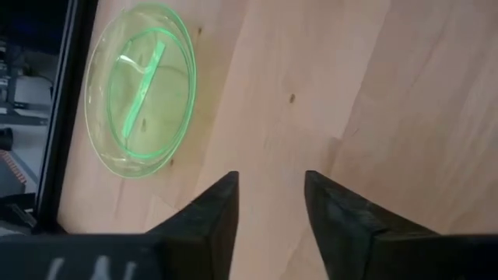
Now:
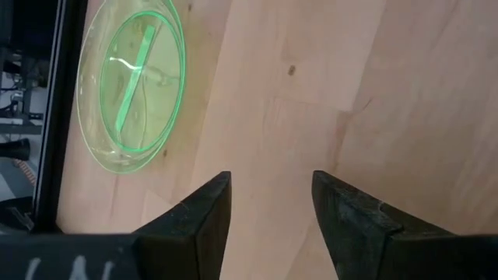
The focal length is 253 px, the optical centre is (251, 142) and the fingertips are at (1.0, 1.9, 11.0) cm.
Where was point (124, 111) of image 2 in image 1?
[132, 120]
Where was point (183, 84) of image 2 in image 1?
[191, 101]
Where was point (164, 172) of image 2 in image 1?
[170, 179]
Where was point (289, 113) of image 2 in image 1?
[288, 136]
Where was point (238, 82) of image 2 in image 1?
[243, 104]
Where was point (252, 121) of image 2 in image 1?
[255, 141]
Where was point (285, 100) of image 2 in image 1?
[285, 124]
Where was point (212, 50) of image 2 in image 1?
[220, 73]
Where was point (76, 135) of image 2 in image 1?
[81, 139]
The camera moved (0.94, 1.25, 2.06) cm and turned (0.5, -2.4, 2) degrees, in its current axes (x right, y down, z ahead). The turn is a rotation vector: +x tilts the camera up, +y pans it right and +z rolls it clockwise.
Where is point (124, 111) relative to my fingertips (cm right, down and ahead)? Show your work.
Match in image 1: (132, 120)
Lens distortion: small
Without the rotation = (132, 120) rotated by (-0.5, 2.4, -2) degrees = (144, 127)
Parallax in x = 144 − 124 = 20 px
Pixels from centre = 144 − 251 = -107 px
Depth = (focal length × move right − pixels from centre × move ahead) / parallax = (253 × 0.94 − (-107) × 2.06) / 20 = (237.82 − (-220.42)) / 20 = 458.24 / 20 = 22.9 cm
Right of the camera = (x − centre x) × depth / focal length = (124 − 251) × 22.9 / 253 = -11.5 cm
Down from the camera = (y − centre y) × depth / focal length = (111 − 142) × 22.9 / 253 = -2.8 cm
Offset = (right, down, depth) − fingertips = (-11.5, -2.8, 22.9) − (1.0, 1.9, 11.0) = (-12.5, -4.7, 11.9) cm
Between the fingers? no
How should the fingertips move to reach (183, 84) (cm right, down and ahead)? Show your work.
Match in image 1: (191, 101)
Lens distortion: small
Without the rotation = (191, 101) rotated by (-0.5, 2.4, -2) degrees = (201, 106)
Parallax in y = 106 − 84 = 22 px
Pixels from centre = 106 − 142 = -36 px
Depth = (focal length × move down − pixels from centre × move ahead) / parallax = (253 × 1.25 − (-36) × 2.06) / 22 = (316.25 − (-74.16)) / 22 = 390.41 / 22 = 17.7 cm
Right of the camera = (x − centre x) × depth / focal length = (183 − 251) × 17.7 / 253 = -4.8 cm
Down from the camera = (y − centre y) × depth / focal length = (84 − 142) × 17.7 / 253 = -4.1 cm
Offset = (right, down, depth) − fingertips = (-4.8, -4.1, 17.7) − (1.0, 1.9, 11.0) = (-5.8, -6.0, 6.7) cm
Between the fingers? no
